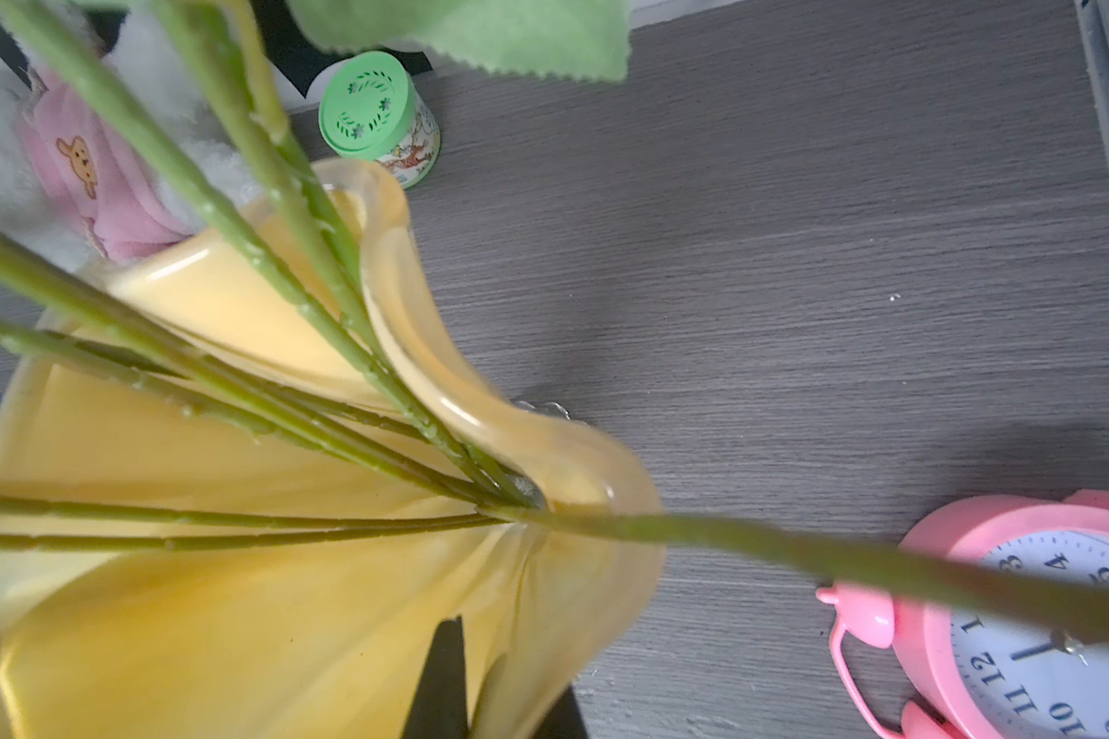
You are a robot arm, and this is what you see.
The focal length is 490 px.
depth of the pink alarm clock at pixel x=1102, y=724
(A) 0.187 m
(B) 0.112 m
A
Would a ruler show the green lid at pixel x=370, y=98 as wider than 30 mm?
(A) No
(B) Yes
B
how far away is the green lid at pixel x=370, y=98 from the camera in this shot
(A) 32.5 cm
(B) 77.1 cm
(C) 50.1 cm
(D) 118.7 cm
A
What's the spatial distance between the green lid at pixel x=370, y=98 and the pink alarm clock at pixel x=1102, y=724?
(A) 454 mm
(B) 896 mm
A
